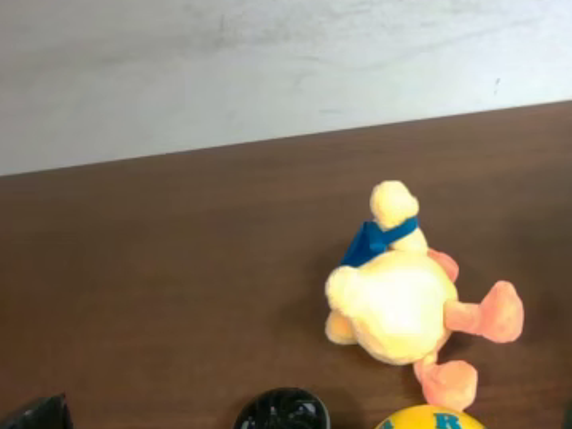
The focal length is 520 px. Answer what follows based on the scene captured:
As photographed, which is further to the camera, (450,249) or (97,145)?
(97,145)

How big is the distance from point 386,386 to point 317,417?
55 millimetres

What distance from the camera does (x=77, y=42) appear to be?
0.61 m

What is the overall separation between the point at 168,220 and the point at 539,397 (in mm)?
366

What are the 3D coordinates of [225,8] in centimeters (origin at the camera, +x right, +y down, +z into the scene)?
(-6.3, -21.9, 56.8)

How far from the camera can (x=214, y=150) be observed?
25.29 inches

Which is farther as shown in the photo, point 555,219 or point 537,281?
point 555,219

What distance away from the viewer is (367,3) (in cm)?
54.8

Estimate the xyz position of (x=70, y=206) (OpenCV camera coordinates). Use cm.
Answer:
(-23.6, -0.8, 58.7)

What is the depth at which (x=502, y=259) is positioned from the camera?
0.37 metres

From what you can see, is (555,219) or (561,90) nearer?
(555,219)

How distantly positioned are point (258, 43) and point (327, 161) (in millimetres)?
153

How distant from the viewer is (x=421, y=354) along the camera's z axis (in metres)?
0.28

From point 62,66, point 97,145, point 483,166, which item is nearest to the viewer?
point 483,166

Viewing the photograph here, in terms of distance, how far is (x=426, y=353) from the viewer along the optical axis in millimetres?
282

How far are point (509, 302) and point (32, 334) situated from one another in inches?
13.70

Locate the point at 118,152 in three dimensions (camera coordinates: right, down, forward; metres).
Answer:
(-0.210, -0.078, 0.672)

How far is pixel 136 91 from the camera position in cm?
62.8

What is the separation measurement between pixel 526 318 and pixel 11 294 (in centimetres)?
41.8

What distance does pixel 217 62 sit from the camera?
60.0 centimetres

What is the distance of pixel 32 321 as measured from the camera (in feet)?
1.39

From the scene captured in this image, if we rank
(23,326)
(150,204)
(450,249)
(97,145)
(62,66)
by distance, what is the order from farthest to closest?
(97,145) > (62,66) > (150,204) > (23,326) > (450,249)

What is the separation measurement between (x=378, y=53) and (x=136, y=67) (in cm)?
27.6
